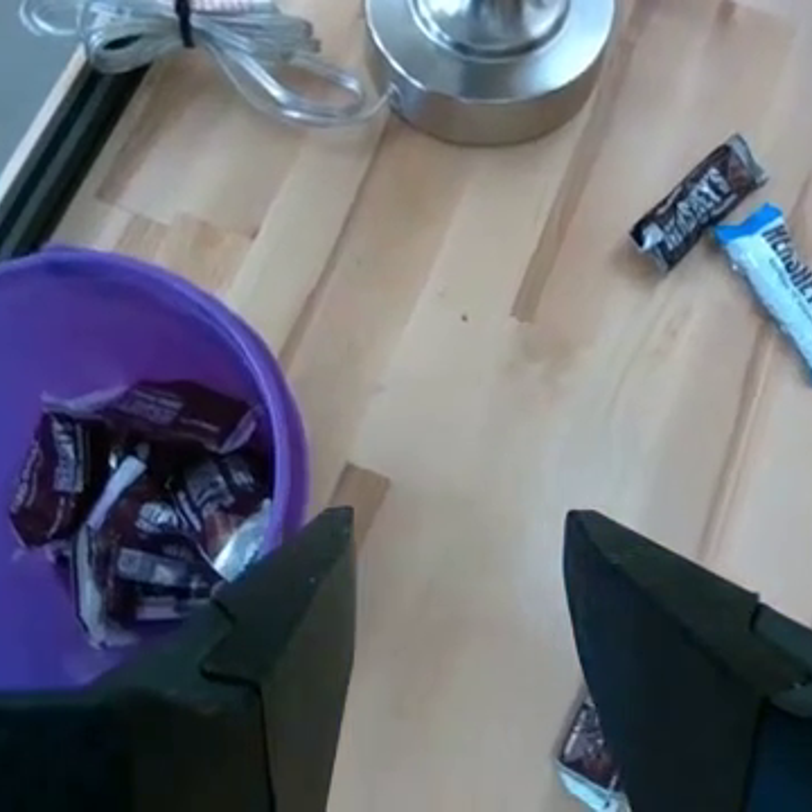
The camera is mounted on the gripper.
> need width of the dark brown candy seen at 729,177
1.0 in.
